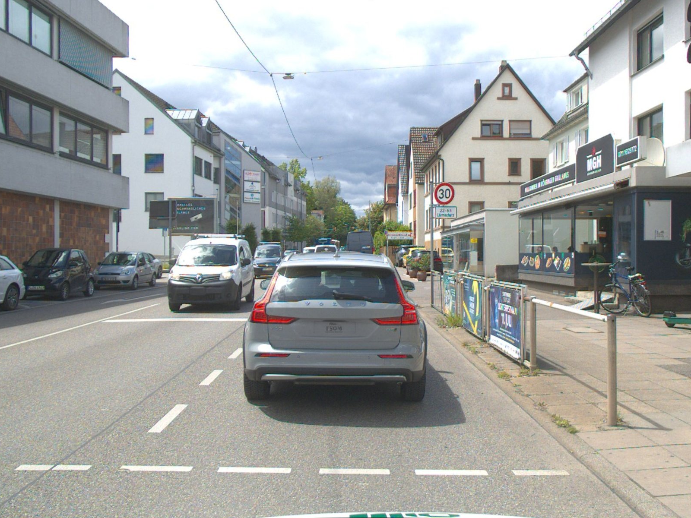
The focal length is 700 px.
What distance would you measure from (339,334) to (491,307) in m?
5.46

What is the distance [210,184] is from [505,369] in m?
60.7

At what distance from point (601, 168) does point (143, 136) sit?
50594 millimetres

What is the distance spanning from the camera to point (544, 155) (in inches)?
1879

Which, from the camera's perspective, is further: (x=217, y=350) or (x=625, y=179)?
(x=625, y=179)

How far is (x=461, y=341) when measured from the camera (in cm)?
1159

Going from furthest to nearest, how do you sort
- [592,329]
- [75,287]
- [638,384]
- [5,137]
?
1. [5,137]
2. [75,287]
3. [592,329]
4. [638,384]

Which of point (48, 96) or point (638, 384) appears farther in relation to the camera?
point (48, 96)

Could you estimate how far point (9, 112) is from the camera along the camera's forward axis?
2925 cm

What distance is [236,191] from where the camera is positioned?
71576mm

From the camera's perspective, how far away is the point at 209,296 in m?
17.6

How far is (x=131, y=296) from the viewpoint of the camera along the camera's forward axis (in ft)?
79.7

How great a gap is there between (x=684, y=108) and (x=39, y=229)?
76.6ft

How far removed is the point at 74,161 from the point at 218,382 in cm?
2529

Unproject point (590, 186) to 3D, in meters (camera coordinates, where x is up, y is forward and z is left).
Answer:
(1.86, 18.58, -6.61)

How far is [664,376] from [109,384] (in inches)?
249

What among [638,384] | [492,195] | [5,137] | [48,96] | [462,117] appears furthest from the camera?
[462,117]

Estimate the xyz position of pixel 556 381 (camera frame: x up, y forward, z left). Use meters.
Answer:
(-1.33, 7.85, -2.40)

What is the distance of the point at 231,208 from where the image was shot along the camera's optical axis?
7144cm

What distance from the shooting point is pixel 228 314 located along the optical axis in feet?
54.4

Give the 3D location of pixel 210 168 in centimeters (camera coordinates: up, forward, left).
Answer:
(837, 6778, 1297)

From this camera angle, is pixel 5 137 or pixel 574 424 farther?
pixel 5 137

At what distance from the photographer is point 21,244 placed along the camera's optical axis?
2639 centimetres
